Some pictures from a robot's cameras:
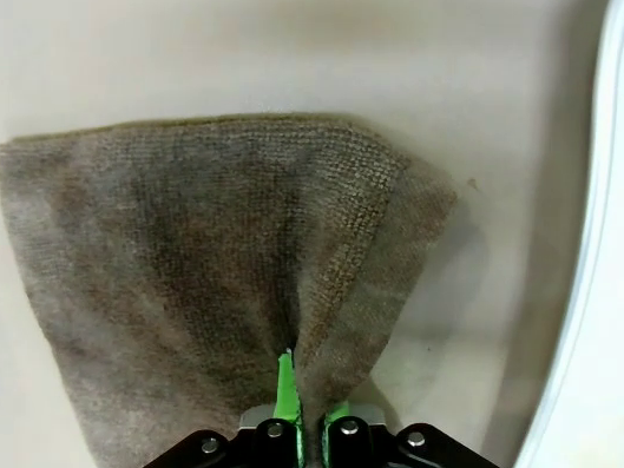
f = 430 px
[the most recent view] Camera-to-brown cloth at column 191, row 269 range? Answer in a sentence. The depth is 0.130 m.
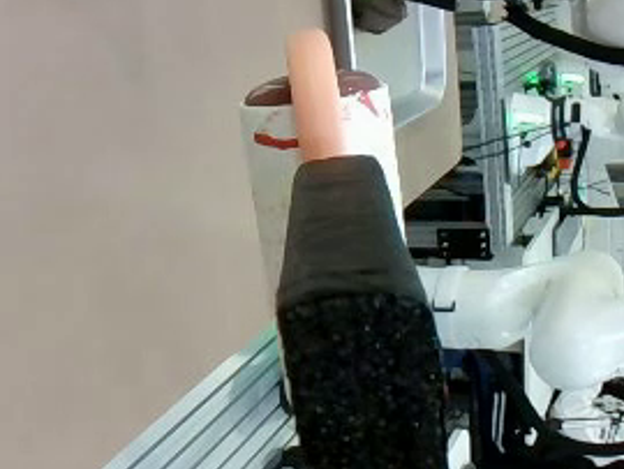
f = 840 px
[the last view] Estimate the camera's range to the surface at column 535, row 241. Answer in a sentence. That's 2.448 m.
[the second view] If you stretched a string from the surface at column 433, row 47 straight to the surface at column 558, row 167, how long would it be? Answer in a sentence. My estimate is 1.449 m.
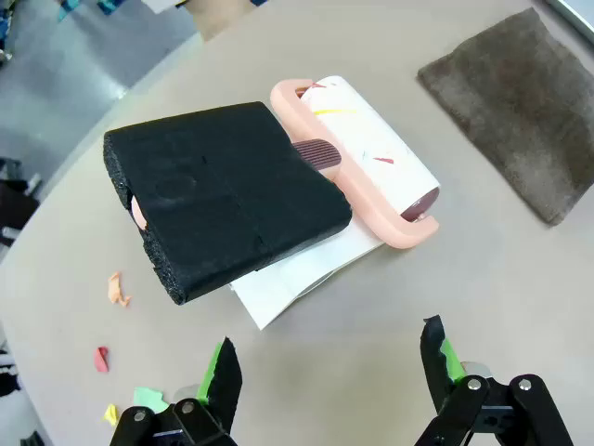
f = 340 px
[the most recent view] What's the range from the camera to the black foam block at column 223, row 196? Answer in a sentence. The camera is 0.130 m from the black foam block at column 223, row 196.
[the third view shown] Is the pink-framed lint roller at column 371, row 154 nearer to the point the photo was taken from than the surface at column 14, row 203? Yep.
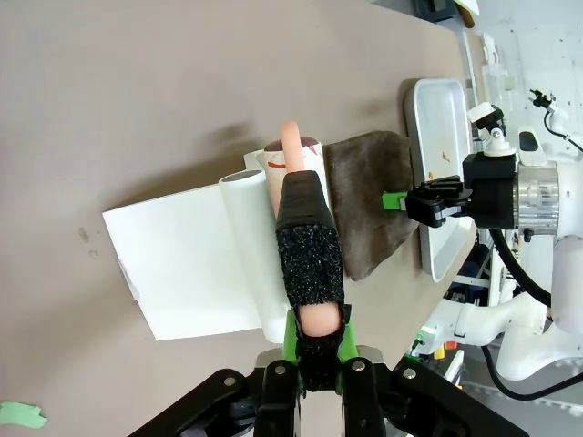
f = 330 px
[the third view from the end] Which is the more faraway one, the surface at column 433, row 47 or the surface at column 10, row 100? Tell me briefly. Probably the surface at column 433, row 47.
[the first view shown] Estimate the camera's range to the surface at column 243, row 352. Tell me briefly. About 0.140 m from the camera.
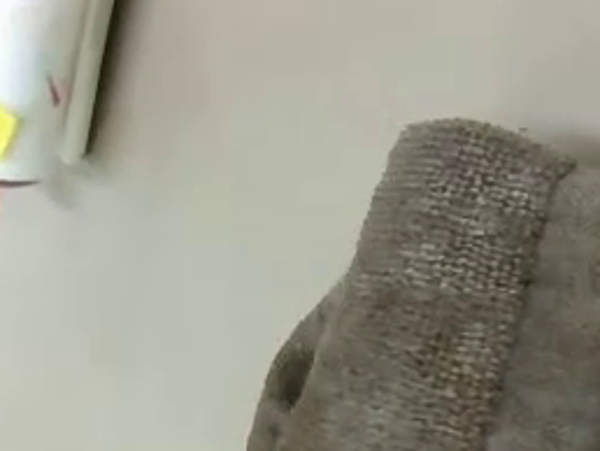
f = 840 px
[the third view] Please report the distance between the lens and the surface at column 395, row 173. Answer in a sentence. The surface at column 395, row 173 sits about 0.189 m away.
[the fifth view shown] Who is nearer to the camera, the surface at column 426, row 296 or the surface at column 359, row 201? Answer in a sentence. It looks like the surface at column 426, row 296 is nearer.
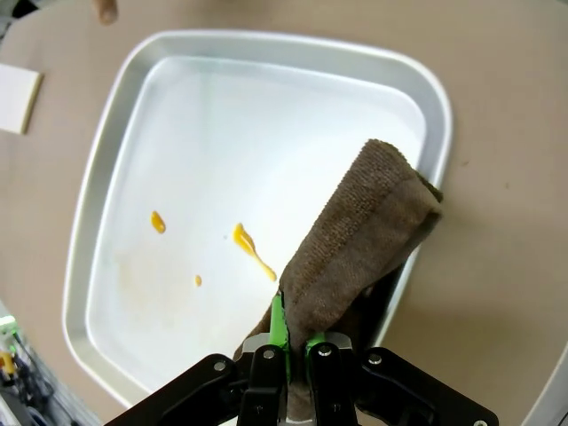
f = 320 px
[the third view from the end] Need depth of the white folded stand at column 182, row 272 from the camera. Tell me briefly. 0.202 m or so.
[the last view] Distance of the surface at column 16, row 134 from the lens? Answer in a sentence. I'd estimate 0.422 m.
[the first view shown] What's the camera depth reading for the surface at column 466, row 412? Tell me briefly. Depth: 0.165 m.
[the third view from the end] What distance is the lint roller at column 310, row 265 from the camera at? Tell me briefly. 0.105 m from the camera.
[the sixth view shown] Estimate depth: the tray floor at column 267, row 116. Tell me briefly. 0.241 m, roughly.
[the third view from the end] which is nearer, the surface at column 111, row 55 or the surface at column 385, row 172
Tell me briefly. The surface at column 111, row 55, I think.
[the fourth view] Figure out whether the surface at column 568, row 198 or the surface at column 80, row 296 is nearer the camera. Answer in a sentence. That's the surface at column 80, row 296.
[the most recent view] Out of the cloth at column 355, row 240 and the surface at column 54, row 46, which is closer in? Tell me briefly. the cloth at column 355, row 240
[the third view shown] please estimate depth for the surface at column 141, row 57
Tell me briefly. 1.355 m from the camera.
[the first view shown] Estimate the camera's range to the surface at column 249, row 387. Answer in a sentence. It's roughly 0.146 m from the lens.
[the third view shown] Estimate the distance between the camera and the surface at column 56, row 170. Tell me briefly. 1.451 m from the camera.
